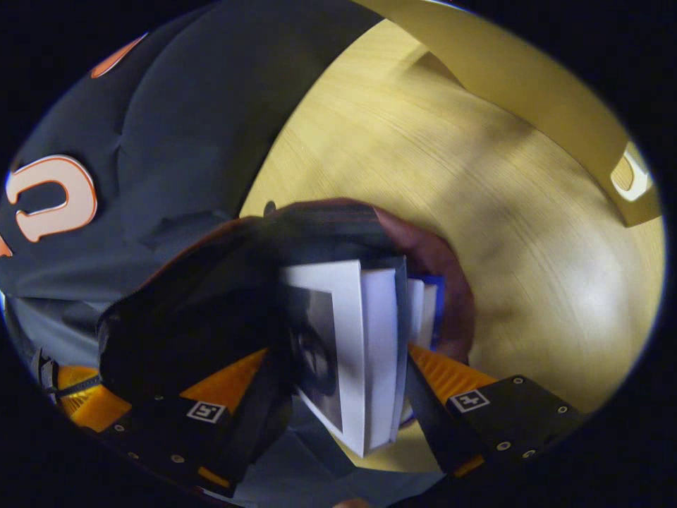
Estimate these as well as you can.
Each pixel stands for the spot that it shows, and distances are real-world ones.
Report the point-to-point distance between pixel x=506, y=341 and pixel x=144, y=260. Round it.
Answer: ~31 inches
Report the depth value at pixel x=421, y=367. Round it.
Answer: ~4 inches
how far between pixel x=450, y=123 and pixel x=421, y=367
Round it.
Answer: ~10 inches
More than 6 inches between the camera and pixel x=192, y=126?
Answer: yes
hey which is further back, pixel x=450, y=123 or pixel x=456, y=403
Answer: pixel x=450, y=123
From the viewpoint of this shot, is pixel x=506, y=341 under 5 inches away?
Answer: no
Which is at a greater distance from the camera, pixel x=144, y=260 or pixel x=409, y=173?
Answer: pixel x=144, y=260
